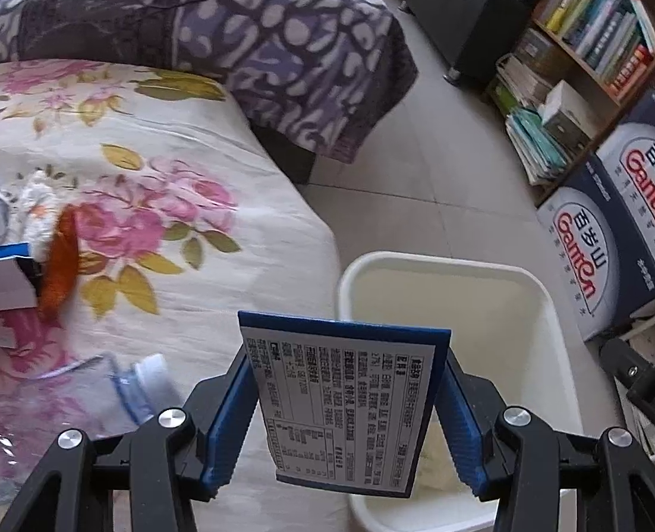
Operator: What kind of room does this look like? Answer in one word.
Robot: Bedroom
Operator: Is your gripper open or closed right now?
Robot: Partly open, gripping something
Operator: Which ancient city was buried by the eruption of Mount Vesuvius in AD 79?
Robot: Pompeii was buried by the eruption of Mount Vesuvius in AD 79.
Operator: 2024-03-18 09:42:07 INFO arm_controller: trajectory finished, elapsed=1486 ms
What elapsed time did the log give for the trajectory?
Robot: The log gave an elapsed time of 1486 ms.
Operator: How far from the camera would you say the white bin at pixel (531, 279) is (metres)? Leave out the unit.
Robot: 0.326
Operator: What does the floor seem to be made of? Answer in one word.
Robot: Tile
